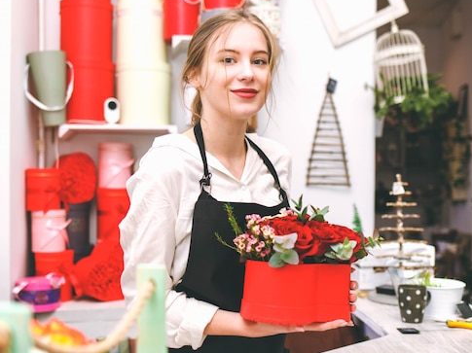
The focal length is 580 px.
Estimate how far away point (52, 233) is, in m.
2.596
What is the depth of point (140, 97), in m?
2.770
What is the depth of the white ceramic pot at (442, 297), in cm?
188.2
